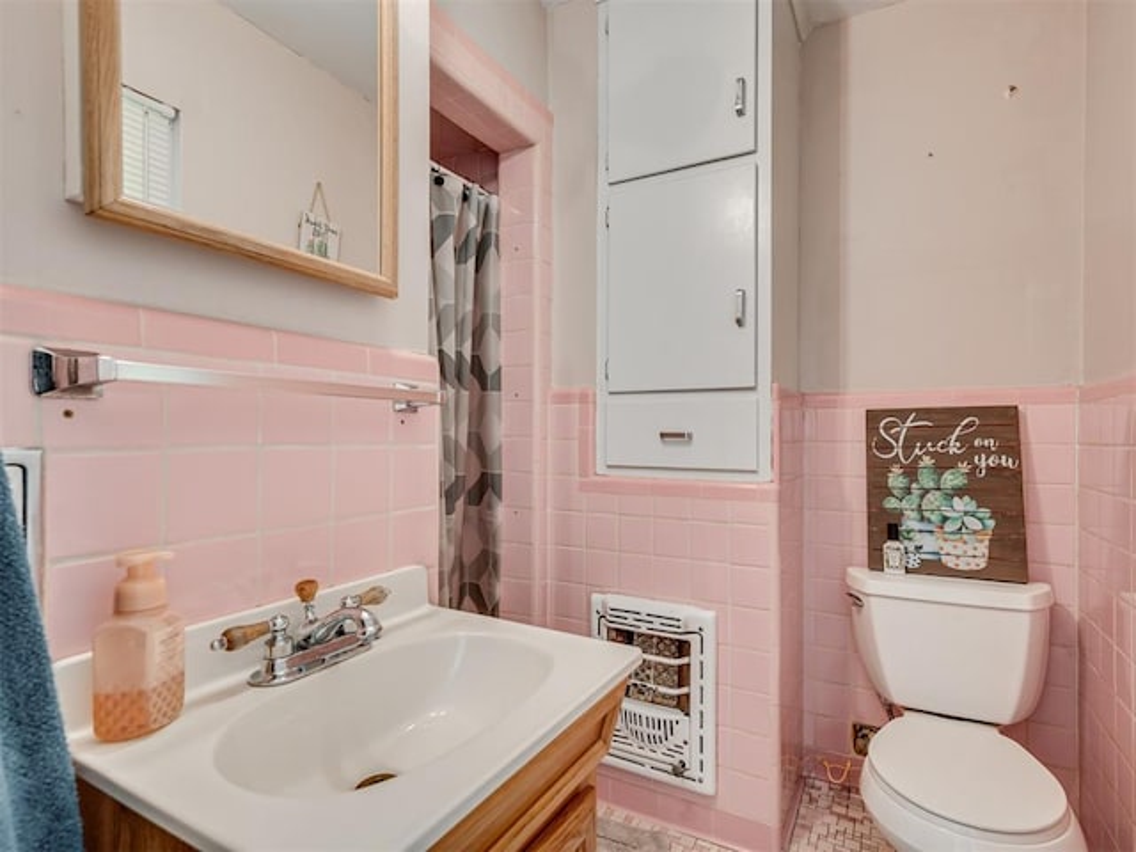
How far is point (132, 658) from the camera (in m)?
0.649
